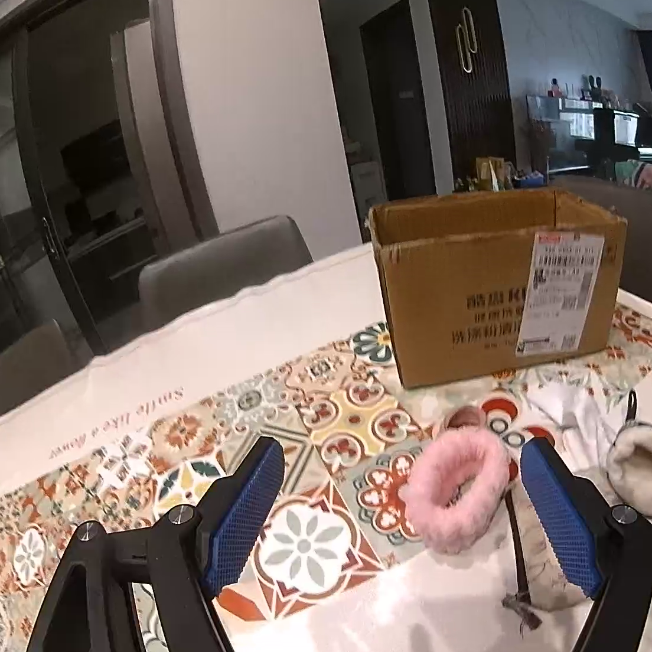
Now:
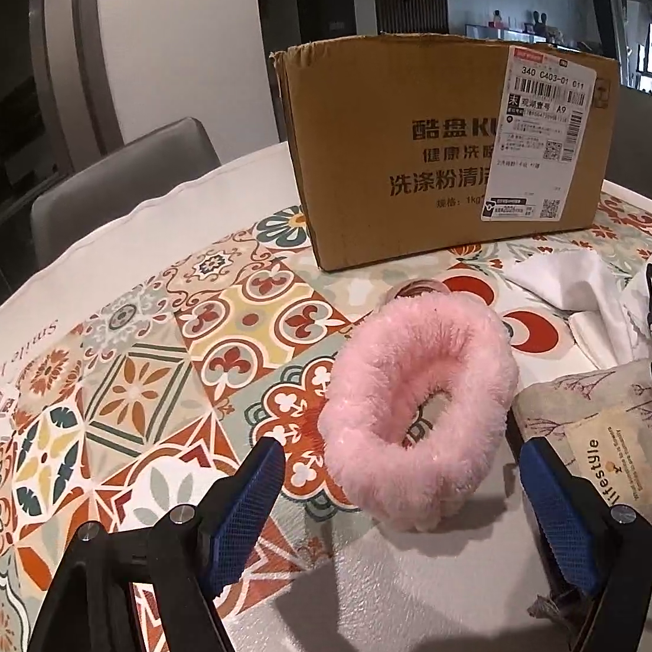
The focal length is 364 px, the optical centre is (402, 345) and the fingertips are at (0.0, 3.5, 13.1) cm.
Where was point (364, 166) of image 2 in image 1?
[434, 326]
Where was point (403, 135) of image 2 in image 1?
[460, 306]
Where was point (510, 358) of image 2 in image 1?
[506, 467]
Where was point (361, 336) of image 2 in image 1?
[426, 451]
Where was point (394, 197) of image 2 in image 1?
[455, 344]
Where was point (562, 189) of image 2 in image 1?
[578, 327]
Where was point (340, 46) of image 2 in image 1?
[417, 250]
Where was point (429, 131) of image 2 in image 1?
[478, 302]
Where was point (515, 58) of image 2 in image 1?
[538, 243]
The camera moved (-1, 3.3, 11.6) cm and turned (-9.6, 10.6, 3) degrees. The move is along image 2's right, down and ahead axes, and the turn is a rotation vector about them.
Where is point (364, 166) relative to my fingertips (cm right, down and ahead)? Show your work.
Match in image 1: (434, 326)
Lens distortion: too large to triangulate
Depth by eye ≈ 18.7 cm
Right of the camera ≈ -2.2 cm
Down from the camera ≈ -10.1 cm
Offset = (right, down, depth) − fingertips = (-2.2, -10.1, 18.7) − (0.0, 3.5, 13.1) = (-2.2, -13.6, 5.6) cm
Between the fingers? no
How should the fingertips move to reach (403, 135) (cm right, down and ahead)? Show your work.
Match in image 1: (460, 306)
Lens distortion: too large to triangulate
Depth by eye ≈ 17.9 cm
Right of the camera ≈ 0.0 cm
Down from the camera ≈ -11.7 cm
Offset = (right, down, depth) − fingertips = (0.0, -11.7, 17.9) − (0.0, 3.5, 13.1) = (0.0, -15.2, 4.8) cm
Between the fingers? no
